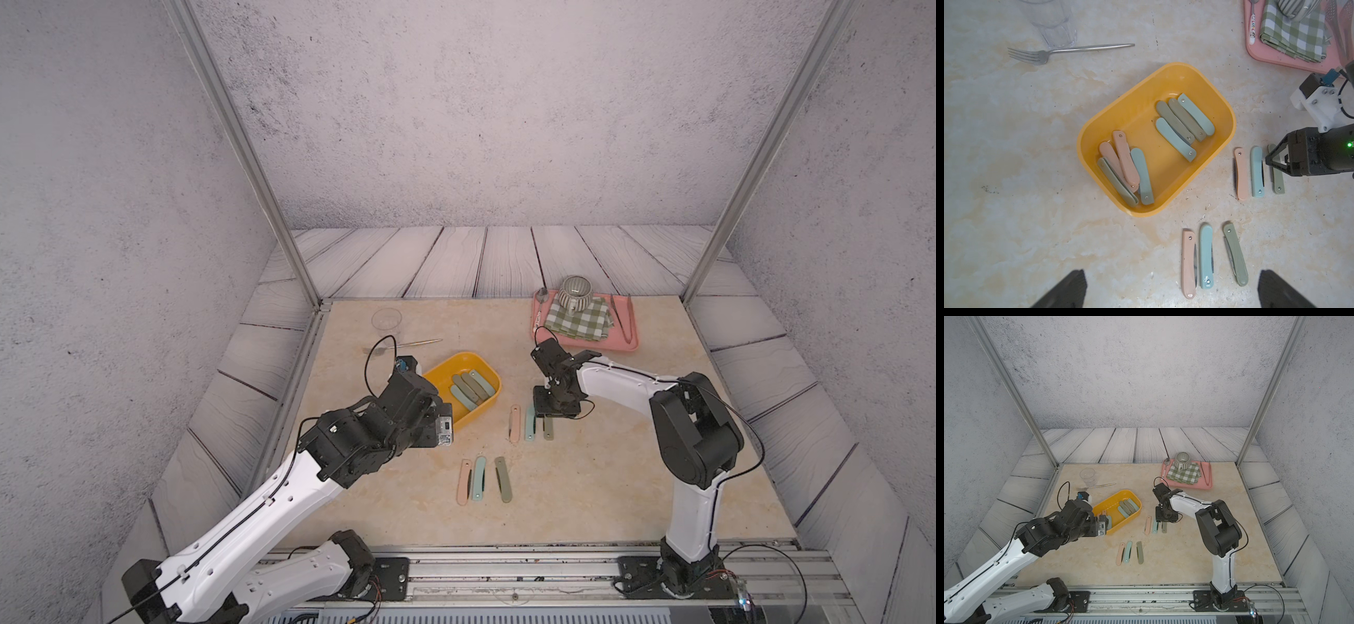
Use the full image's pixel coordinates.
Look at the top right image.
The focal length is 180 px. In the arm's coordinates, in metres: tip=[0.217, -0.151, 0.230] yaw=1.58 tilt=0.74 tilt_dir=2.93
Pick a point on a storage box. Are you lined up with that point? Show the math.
Storage box: at (1143, 92)
Spot straight below the gripper: (1139, 236)
Error right in the image ≈ -0.003 m
Error up in the image ≈ 0.224 m
Image right, in the arm's axes = (cos(yaw), sin(yaw)) = (cos(1.58), sin(1.58)) = (-0.009, 1.000)
Image up, in the arm's axes = (-sin(yaw), cos(yaw)) = (-1.000, -0.009)
Move = error right × image right + error up × image up = -0.003 × (-0.009, 1.000) + 0.224 × (-1.000, -0.009) = (-0.224, -0.005) m
Target = tip + move = (0.217, -0.151) + (-0.224, -0.005) = (-0.007, -0.156) m
Length of the move = √((-0.224)² + (-0.005)²) = 0.224 m
Lined up (within 0.02 m)? 0.224 ≥ 0.02, so no
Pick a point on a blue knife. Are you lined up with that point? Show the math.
Blue knife: at (1257, 172)
Spot straight below the gripper: (1139, 236)
Error right in the image ≈ 0.226 m
Error up in the image ≈ 0.108 m
Image right, in the arm's axes = (cos(yaw), sin(yaw)) = (cos(1.58), sin(1.58)) = (-0.009, 1.000)
Image up, in the arm's axes = (-sin(yaw), cos(yaw)) = (-1.000, -0.009)
Move = error right × image right + error up × image up = 0.226 × (-0.009, 1.000) + 0.108 × (-1.000, -0.009) = (-0.110, 0.225) m
Target = tip + move = (0.217, -0.151) + (-0.110, 0.225) = (0.107, 0.074) m
Length of the move = √((-0.110)² + 0.225²) = 0.250 m
Lined up (within 0.02 m)? 0.250 ≥ 0.02, so no
